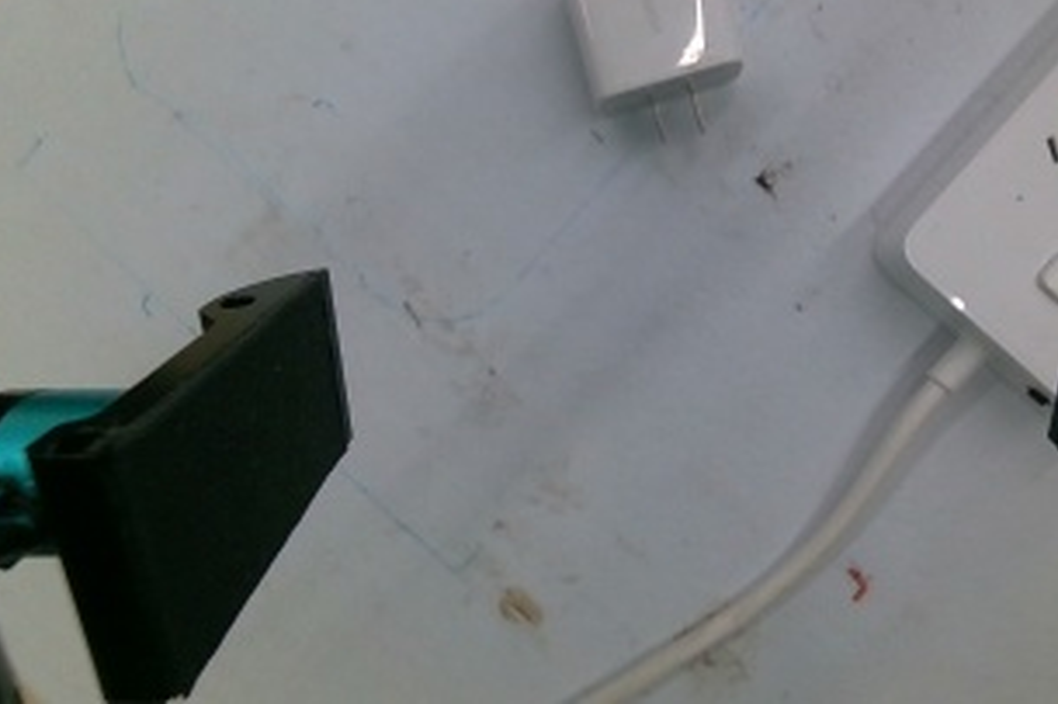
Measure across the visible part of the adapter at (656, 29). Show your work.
Actual span ≈ 4.4 cm
Edge pixels: (582, 50), (726, 10)
Span in the image = √((726 - 582)² + (50 - 10)²) = 149 px
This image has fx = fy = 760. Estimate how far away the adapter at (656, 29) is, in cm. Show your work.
Distance from the camera = focal length × actual span / span in the image = 760 × 4.4 / 149 = 22.4 cm
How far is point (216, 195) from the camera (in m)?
0.258
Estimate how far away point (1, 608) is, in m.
0.259
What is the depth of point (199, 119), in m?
0.259
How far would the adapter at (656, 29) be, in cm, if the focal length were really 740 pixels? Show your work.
Distance from the camera = focal length × actual span / span in the image = 740 × 4.4 / 149 = 21.9 cm
